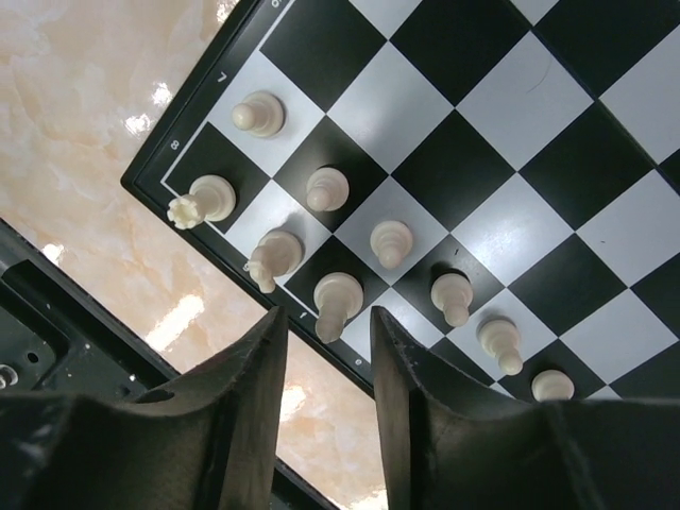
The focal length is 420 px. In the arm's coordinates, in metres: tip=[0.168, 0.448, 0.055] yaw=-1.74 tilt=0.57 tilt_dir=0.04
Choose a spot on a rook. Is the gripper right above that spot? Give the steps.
Rook: at (202, 200)
Spot straight below the gripper: (329, 314)
Offset right in the image ≈ -0.046 m
Offset up in the image ≈ 0.039 m
Image right, in the arm's axes = (cos(yaw), sin(yaw)) = (cos(-1.74), sin(-1.74)) = (-0.168, -0.986)
Image up, in the arm's axes = (-sin(yaw), cos(yaw)) = (0.986, -0.168)
Move = offset right × image right + offset up × image up = -0.046 × (-0.168, -0.986) + 0.039 × (0.986, -0.168) = (0.046, 0.039) m
New position = tip + move = (0.168, 0.448) + (0.046, 0.039) = (0.214, 0.487) m
Length of the move = √(0.046² + 0.039²) = 0.060 m
Lined up (within 0.02 m)? 0.060 ≥ 0.02, so no
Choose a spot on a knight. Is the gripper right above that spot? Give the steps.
Knight: at (272, 258)
Spot straight below the gripper: (329, 314)
Offset right in the image ≈ -0.021 m
Offset up in the image ≈ 0.020 m
Image right, in the arm's axes = (cos(yaw), sin(yaw)) = (cos(-1.74), sin(-1.74)) = (-0.168, -0.986)
Image up, in the arm's axes = (-sin(yaw), cos(yaw)) = (0.986, -0.168)
Move = offset right × image right + offset up × image up = -0.021 × (-0.168, -0.986) + 0.020 × (0.986, -0.168) = (0.023, 0.017) m
New position = tip + move = (0.168, 0.448) + (0.023, 0.017) = (0.191, 0.465) m
Length of the move = √(0.023² + 0.017²) = 0.029 m
Lined up (within 0.02 m)? 0.029 ≥ 0.02, so no
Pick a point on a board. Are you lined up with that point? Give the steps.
Board: at (499, 138)
Spot straight below the gripper: (329, 314)
Offset right in the image ≈ 0.056 m
Offset up in the image ≈ 0.061 m
Image right, in the arm's axes = (cos(yaw), sin(yaw)) = (cos(-1.74), sin(-1.74)) = (-0.168, -0.986)
Image up, in the arm's axes = (-sin(yaw), cos(yaw)) = (0.986, -0.168)
Move = offset right × image right + offset up × image up = 0.056 × (-0.168, -0.986) + 0.061 × (0.986, -0.168) = (0.051, -0.065) m
New position = tip + move = (0.168, 0.448) + (0.051, -0.065) = (0.219, 0.383) m
Length of the move = √(0.051² + (-0.065)²) = 0.083 m
Lined up (within 0.02 m)? 0.083 ≥ 0.02, so no
